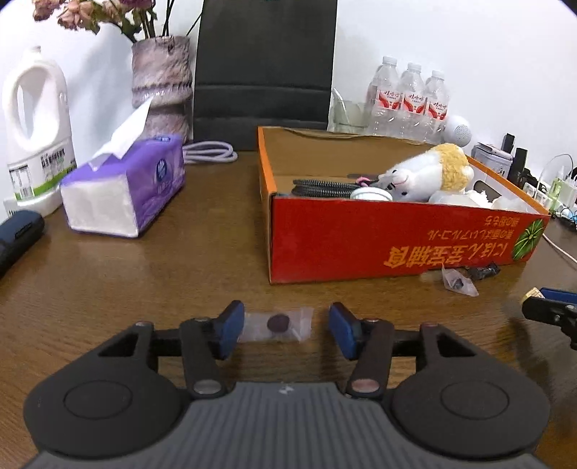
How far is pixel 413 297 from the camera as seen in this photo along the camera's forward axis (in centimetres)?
19.3

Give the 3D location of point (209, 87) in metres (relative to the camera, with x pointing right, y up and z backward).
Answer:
(-0.142, 0.283, -0.422)

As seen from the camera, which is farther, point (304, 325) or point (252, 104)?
point (252, 104)

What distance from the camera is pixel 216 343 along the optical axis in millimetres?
93

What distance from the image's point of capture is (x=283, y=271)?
0.187 meters

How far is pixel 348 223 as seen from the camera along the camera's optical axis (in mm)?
169

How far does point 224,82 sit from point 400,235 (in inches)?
16.55

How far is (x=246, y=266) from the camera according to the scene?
0.213 meters

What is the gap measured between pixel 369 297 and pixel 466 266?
117 mm

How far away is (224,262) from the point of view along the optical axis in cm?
21.6

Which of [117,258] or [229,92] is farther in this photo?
[229,92]

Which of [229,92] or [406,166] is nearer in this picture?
[406,166]

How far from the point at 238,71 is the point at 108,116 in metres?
0.402

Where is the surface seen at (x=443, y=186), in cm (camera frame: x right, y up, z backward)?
(18.0, 6.3, -27.0)

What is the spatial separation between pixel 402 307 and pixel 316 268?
7.2 cm

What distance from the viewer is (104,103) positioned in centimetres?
51.7

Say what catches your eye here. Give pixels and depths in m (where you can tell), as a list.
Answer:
- purple tissue pack (123, 191): 0.204 m
- dark case (18, 235)
- red cardboard box (397, 242): 0.184 m

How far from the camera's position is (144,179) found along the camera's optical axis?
0.229 meters
